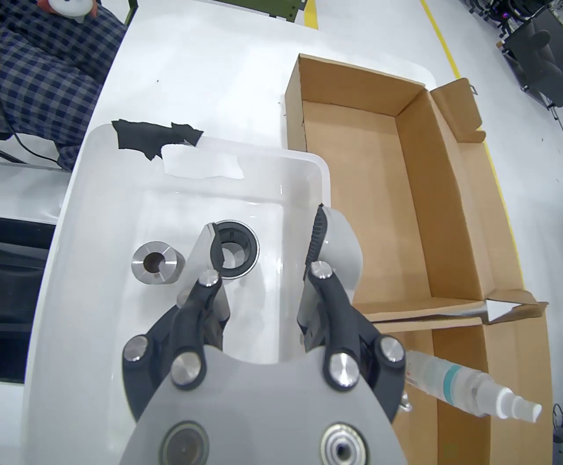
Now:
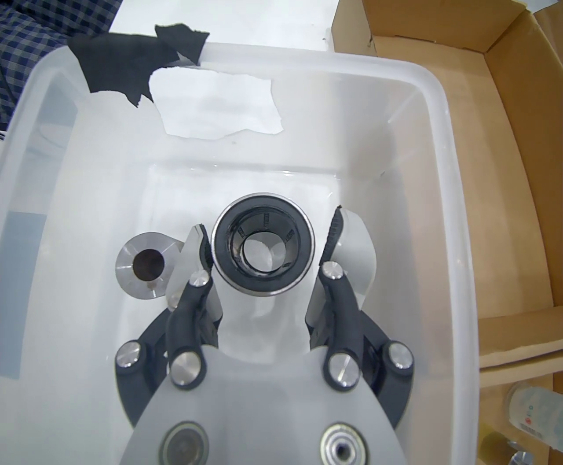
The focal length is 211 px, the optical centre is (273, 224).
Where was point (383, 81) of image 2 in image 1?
[300, 161]
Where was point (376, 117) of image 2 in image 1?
[300, 176]
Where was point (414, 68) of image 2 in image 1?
[315, 155]
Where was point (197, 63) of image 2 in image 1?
[194, 145]
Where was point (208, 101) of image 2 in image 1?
[198, 160]
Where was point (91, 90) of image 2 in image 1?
[120, 147]
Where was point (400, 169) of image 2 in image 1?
[310, 208]
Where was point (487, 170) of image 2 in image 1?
[385, 203]
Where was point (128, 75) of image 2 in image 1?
[149, 145]
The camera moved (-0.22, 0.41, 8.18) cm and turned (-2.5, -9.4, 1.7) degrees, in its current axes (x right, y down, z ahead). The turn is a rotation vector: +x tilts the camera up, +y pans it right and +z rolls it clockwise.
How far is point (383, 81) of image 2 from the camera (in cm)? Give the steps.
In image 1: (300, 161)
Lens distortion: too large to triangulate
Depth ≈ 9.9 cm
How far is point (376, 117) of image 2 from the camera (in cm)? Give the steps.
In image 1: (300, 176)
Lens distortion: small
Corrected for the turn = (300, 176) rotated by (2.5, 9.4, -1.7) degrees = (335, 163)
Disparity in y = 163 - 117 = 46 px
Pixels from centre = 163 - 224 = -61 px
Depth = (focal length * move down - pixels from centre * move ahead) / disparity = (211 * 0.41 - (-61) * 8.18) / 46 = (86.51 - (-498.98)) / 46 = 585.49 / 46 = 12.7 cm
